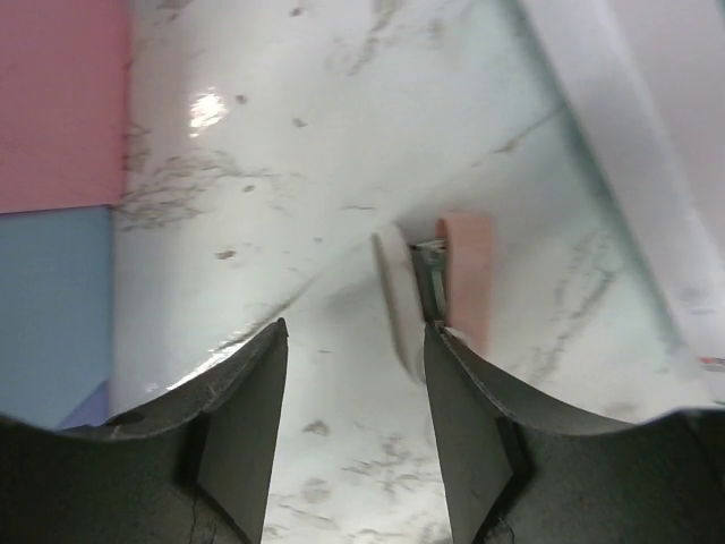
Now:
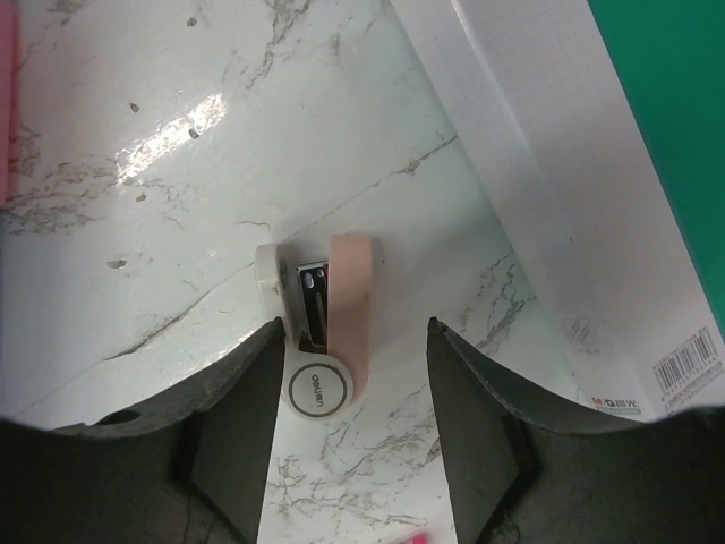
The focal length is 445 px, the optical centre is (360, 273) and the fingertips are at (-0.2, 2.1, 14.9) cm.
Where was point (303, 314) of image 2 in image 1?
[423, 290]
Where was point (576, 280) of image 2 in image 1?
[681, 242]
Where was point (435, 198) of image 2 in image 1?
[533, 175]
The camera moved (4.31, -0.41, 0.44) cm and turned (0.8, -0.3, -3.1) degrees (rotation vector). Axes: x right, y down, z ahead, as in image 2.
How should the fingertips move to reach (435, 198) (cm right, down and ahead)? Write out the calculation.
In image 1: (533, 175)
Lens distortion: small
With the camera's turn undone = (533, 175) rotated by (-0.8, 0.3, 3.1) degrees = (540, 191)
Shift in x = 540 - 435 = 105 px
Pixels from centre = 540 - 360 = 180 px
Depth = (focal length * move right - pixels from centre * move ahead) / shift = (445 * 4.31 - 180 * 0.44) / 105 = (1917.95 - 79.2) / 105 = 1838.75 / 105 = 17.5 cm
Right of the camera = (x - centre x) * depth / focal length = (435 - 360) * 17.5 / 445 = 2.9 cm
Down from the camera = (y - centre y) * depth / focal length = (198 - 273) * 17.5 / 445 = -2.9 cm
From the fingertips = (right, down, depth) - fingertips = (2.9, -2.9, 17.5) - (-0.2, 2.1, 14.9) = (3.1, -5.0, 2.6) cm
Between the fingers? no
